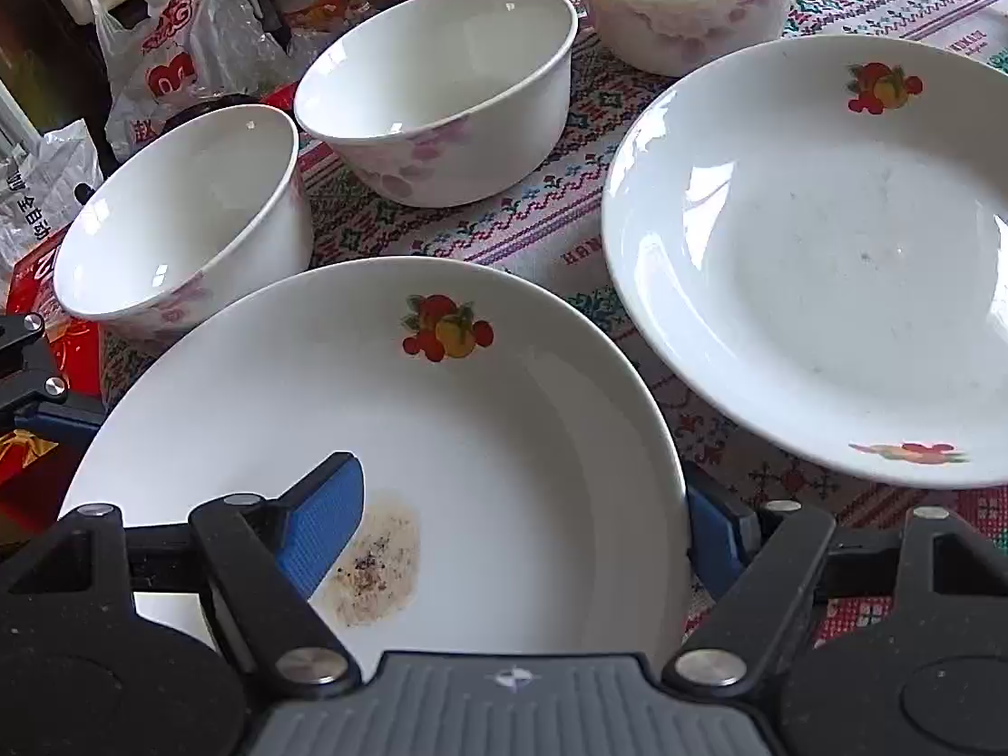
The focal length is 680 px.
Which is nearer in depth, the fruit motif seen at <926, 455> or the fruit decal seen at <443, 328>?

The fruit motif

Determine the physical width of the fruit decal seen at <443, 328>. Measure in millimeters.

Approximately 16mm

